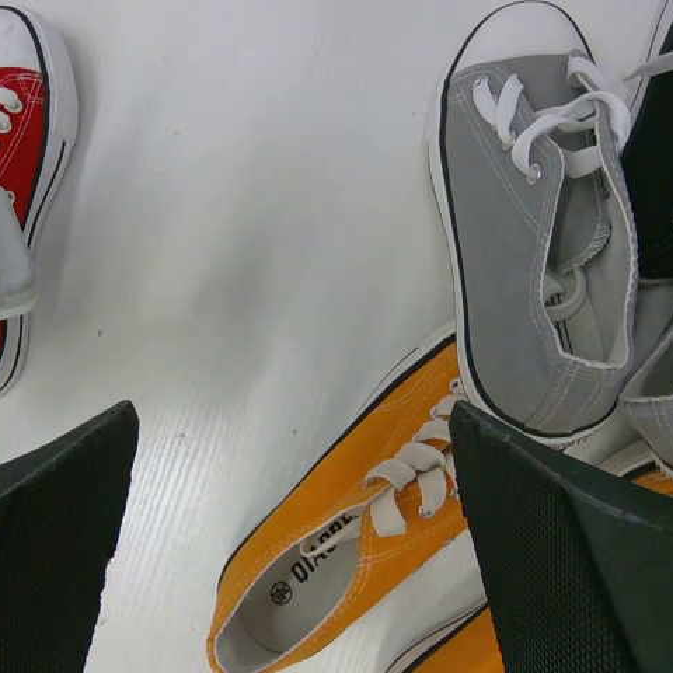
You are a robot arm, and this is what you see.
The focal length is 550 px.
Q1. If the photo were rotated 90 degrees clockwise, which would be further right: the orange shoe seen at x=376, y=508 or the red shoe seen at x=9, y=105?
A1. the red shoe

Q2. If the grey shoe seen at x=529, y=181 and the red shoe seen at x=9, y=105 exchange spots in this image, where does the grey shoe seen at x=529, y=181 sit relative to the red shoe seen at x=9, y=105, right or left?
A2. left

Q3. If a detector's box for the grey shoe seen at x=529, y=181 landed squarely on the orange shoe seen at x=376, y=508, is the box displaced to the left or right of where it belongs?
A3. left

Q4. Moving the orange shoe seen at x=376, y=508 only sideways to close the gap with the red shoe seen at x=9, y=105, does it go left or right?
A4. left

